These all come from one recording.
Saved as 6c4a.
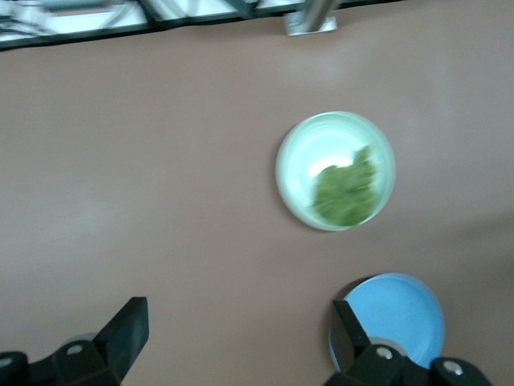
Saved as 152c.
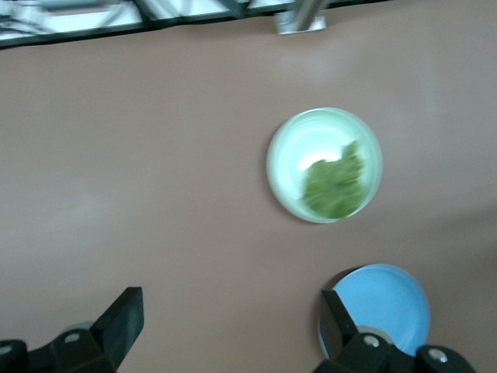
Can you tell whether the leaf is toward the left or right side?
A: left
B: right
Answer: B
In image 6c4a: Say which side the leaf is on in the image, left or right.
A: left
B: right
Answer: B
